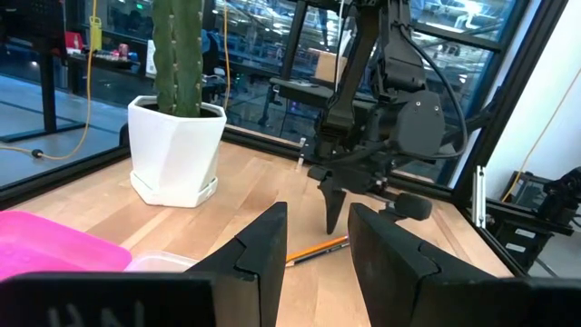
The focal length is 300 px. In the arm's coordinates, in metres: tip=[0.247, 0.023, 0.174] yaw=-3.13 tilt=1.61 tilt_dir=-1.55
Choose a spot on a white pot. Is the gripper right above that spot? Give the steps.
White pot: at (174, 142)
Going straight down, the gripper lands: below the picture
Gap right in the picture ≈ -0.152 m
Gap up in the picture ≈ 0.279 m
Picture right, in the arm's axes = (cos(yaw), sin(yaw)) = (cos(-3.13), sin(-3.13)) = (-1.000, -0.012)
Picture up, in the arm's axes = (-sin(yaw), cos(yaw)) = (0.012, -1.000)
Move = gap right × picture right + gap up × picture up = -0.152 × (-1.000, -0.012) + 0.279 × (0.012, -1.000) = (0.155, -0.277) m
Goal = tip + move = (0.247, 0.023) + (0.155, -0.277) = (0.402, -0.254) m
Distance to move = √(0.155² + (-0.277)²) = 0.317 m
Lined up (within 0.02 m)? 0.317 ≥ 0.02, so no
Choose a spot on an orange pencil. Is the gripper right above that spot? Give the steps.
Orange pencil: at (339, 241)
Going straight down, the gripper lands: below the picture
Gap right in the picture ≈ 0.108 m
Gap up in the picture ≈ 0.298 m
Picture right, in the arm's axes = (cos(yaw), sin(yaw)) = (cos(-3.13), sin(-3.13)) = (-1.000, -0.012)
Picture up, in the arm's axes = (-sin(yaw), cos(yaw)) = (0.012, -1.000)
Move = gap right × picture right + gap up × picture up = 0.108 × (-1.000, -0.012) + 0.298 × (0.012, -1.000) = (-0.104, -0.299) m
Goal = tip + move = (0.247, 0.023) + (-0.104, -0.299) = (0.143, -0.276) m
Distance to move = √((-0.104)² + (-0.299)²) = 0.317 m
Lined up (within 0.02 m)? 0.317 ≥ 0.02, so no
